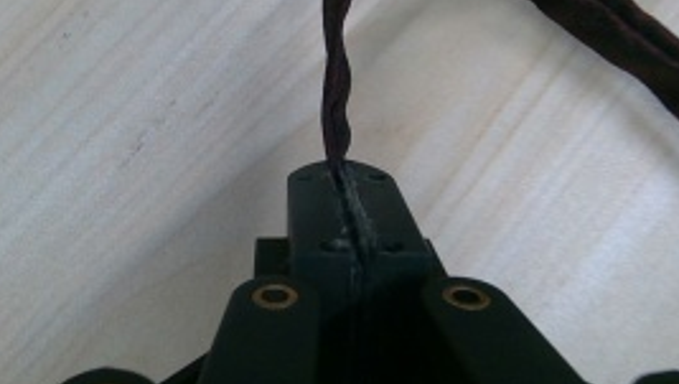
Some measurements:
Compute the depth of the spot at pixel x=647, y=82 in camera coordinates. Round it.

That's 14 cm.

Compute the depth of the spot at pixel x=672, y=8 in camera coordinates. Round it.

That's 14 cm.

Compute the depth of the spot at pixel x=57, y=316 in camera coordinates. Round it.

That's 12 cm.

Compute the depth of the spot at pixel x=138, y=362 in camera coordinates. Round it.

That's 13 cm.

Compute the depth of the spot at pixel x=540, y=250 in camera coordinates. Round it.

That's 13 cm.

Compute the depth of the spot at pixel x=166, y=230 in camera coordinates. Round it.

That's 13 cm.

